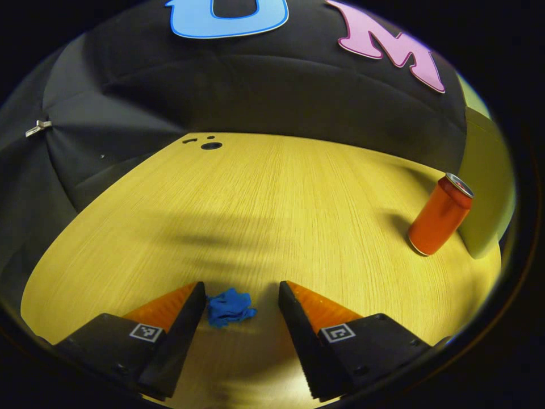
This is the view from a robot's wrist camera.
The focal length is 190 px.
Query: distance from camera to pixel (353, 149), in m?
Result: 0.468 m
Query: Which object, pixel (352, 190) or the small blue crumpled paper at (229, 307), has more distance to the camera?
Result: Pixel (352, 190)
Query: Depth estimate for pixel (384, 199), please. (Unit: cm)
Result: 27.7 cm
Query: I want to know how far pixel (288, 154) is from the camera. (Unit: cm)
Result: 38.1 cm
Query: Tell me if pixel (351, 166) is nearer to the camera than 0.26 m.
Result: No
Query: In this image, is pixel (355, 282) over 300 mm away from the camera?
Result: No
